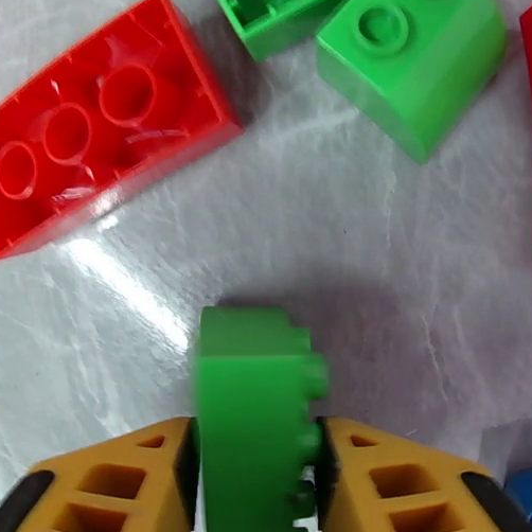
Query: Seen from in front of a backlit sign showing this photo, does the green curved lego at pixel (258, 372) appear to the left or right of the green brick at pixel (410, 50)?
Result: left
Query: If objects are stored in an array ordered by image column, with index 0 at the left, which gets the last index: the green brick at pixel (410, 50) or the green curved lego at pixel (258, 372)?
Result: the green brick
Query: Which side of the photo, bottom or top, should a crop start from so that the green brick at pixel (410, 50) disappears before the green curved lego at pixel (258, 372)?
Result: top
